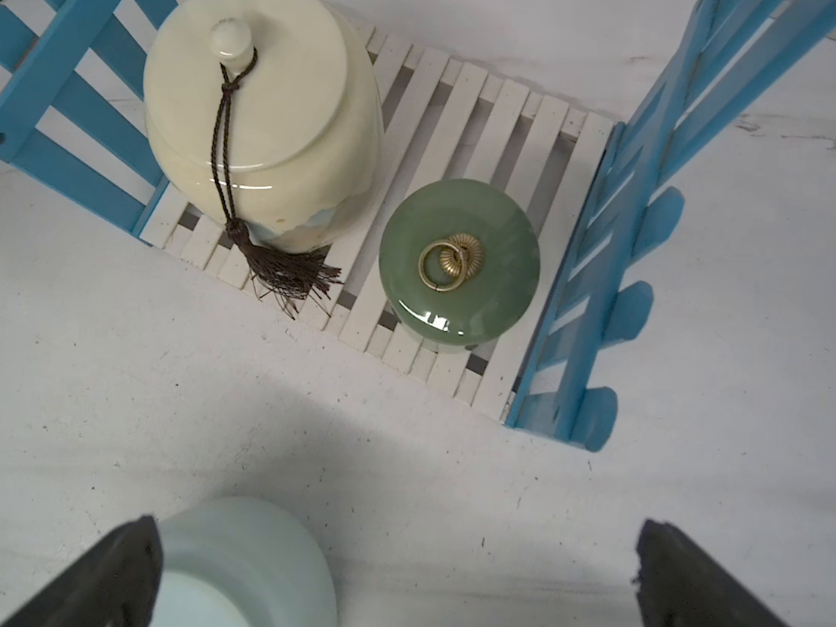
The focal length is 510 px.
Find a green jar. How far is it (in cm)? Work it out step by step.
Location: (458, 236)
Opposite edges: (427, 185), (492, 338)
Apparent size = √((492 − 427)² + (338 − 185)²) = 166 px
Real size ≈ 7.9 cm
Distance = focal length × real size / apparent size = 510 × 7.9 / 166 = 24.3 cm
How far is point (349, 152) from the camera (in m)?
0.259
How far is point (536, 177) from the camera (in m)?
0.357
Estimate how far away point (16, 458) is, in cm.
34.3
